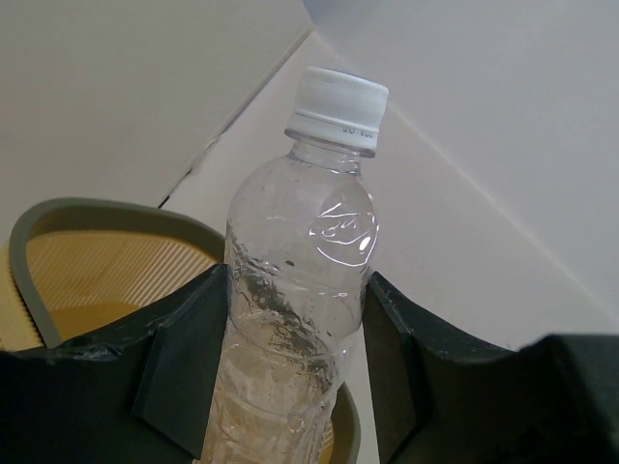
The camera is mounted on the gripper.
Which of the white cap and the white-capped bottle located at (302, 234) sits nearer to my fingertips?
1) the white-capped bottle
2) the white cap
1
